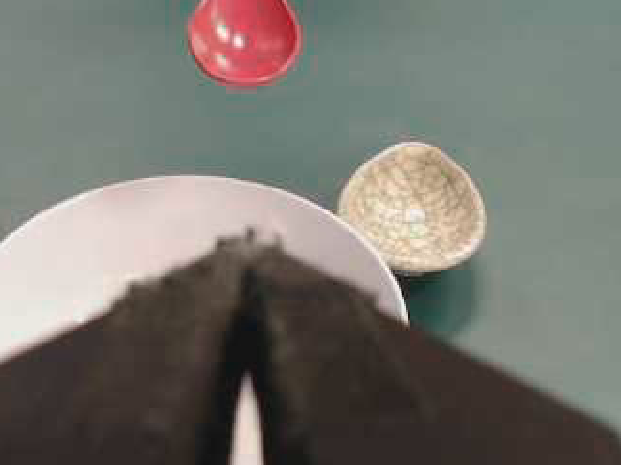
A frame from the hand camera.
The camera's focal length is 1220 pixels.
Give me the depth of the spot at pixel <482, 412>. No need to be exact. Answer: about 3 in
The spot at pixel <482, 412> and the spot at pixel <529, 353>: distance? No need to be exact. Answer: about 17 in
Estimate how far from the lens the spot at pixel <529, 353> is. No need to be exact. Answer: about 20 in
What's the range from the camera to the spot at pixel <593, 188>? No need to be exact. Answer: about 23 in
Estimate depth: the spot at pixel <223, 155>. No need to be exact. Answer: about 23 in
